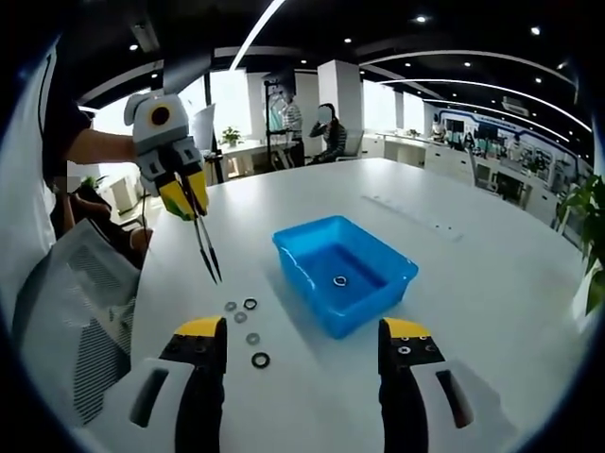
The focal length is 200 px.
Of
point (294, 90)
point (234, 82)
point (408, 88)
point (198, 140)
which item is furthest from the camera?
point (408, 88)

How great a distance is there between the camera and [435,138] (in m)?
3.925

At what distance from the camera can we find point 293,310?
22.9 centimetres

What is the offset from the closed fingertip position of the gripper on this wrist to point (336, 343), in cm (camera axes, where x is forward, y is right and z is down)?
(6.0, 3.0, 5.6)

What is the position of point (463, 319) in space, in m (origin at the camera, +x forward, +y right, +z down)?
(0.175, 0.204, 0.112)

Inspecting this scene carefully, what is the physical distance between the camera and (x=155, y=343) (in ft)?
0.552

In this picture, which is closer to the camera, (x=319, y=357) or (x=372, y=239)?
(x=319, y=357)

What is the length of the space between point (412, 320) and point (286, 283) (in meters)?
0.174

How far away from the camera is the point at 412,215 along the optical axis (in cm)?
43.0

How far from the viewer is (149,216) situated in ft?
7.540

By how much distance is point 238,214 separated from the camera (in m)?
0.483

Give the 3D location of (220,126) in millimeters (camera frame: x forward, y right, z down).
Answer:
(3360, -1675, -2119)

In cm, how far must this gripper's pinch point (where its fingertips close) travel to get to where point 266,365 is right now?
9.1

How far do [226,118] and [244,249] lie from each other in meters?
4.077

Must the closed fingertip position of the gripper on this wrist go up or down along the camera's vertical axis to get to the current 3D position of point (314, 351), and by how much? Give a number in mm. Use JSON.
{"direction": "down", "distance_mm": 61}

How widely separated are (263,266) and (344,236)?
140mm

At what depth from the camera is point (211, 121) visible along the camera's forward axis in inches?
28.58

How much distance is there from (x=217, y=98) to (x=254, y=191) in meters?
3.869

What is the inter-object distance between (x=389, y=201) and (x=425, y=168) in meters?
2.281

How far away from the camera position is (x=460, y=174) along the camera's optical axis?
175.6 centimetres

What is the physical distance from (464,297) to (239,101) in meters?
4.469

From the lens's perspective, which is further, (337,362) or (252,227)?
(252,227)

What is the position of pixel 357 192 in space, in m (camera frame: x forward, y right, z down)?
(0.570, 0.159, -0.116)

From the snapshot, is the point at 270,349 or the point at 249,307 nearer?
the point at 270,349

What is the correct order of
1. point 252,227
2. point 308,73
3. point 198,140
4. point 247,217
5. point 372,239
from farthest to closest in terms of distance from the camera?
1. point 308,73
2. point 198,140
3. point 247,217
4. point 252,227
5. point 372,239

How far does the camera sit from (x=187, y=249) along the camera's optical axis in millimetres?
353

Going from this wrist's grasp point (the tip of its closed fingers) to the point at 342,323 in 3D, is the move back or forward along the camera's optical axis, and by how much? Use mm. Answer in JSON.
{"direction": "forward", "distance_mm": 43}
